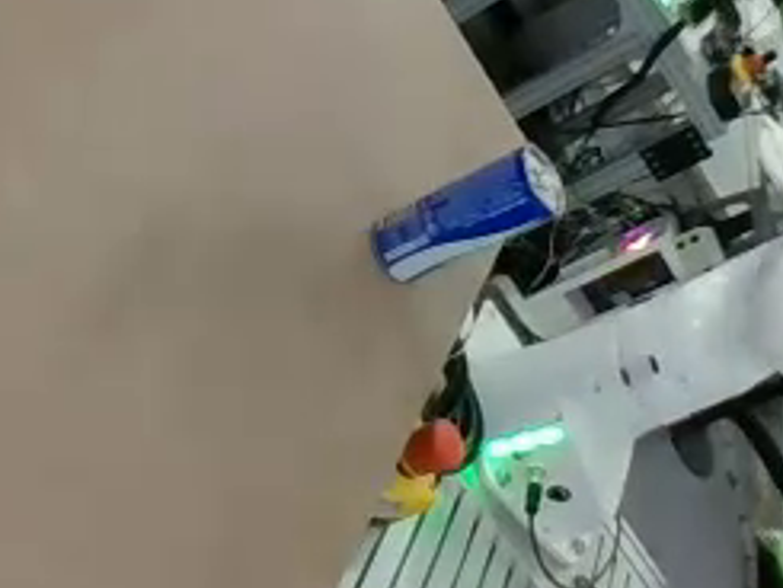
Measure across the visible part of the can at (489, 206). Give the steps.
Real size: about 14.0 cm
Edges: (377, 263), (557, 173)
Size in the image = sqrt((557 - 377)^2 + (263 - 173)^2) = 201 px
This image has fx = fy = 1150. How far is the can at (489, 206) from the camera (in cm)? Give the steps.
Distance = focal length * real size / size in the image = 1150 * 14.0 / 201 = 80.1 cm
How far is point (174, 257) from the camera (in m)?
0.617
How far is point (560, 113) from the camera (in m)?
2.850
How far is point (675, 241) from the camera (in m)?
2.826
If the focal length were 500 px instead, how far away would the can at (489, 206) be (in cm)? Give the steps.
Distance = focal length * real size / size in the image = 500 * 14.0 / 201 = 34.8 cm
